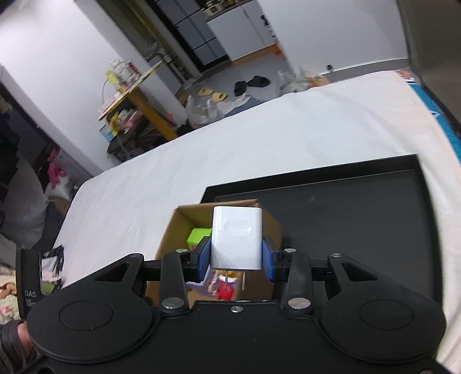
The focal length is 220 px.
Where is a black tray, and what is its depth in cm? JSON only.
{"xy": [360, 219], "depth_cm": 28.2}
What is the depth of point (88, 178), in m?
1.84
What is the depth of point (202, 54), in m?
2.79
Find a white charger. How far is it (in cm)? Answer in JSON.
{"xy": [237, 239], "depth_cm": 12.9}
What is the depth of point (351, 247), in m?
0.27
